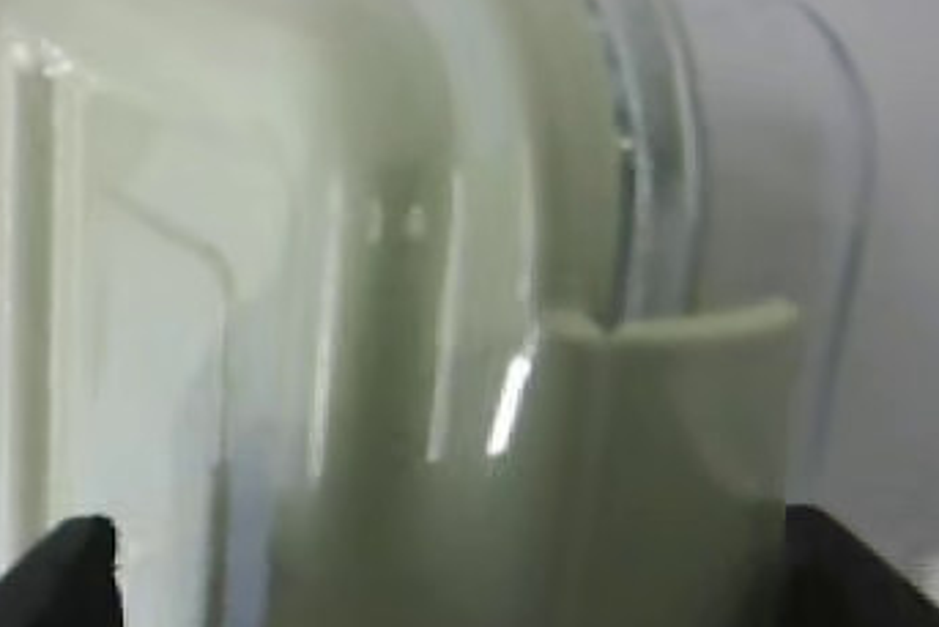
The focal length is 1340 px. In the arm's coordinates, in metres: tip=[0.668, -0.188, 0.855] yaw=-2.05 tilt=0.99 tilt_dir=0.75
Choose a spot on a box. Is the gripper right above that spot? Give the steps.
Box: pixel (381, 398)
Going straight down, the gripper lands at: (428, 577)
Gap right in the picture ≈ 0.013 m (measured parallel to the ground, though from here the point appears left of the landing spot)
Gap up in the picture ≈ 0.021 m
Picture right, in the arm's axes = (cos(yaw), sin(yaw)) = (cos(-2.05), sin(-2.05)) = (-0.461, -0.887)
Picture up, in the arm's axes = (-sin(yaw), cos(yaw)) = (0.887, -0.461)
Move = gap right × picture right + gap up × picture up = 0.013 × (-0.461, -0.887) + 0.021 × (0.887, -0.461) = (0.013, -0.021) m
New position = tip + move = (0.668, -0.188) + (0.013, -0.021) = (0.681, -0.209) m
Distance to move = √(0.013² + (-0.021)²) = 0.025 m
Lined up (within 0.02 m)? 0.025 ≥ 0.02, so no
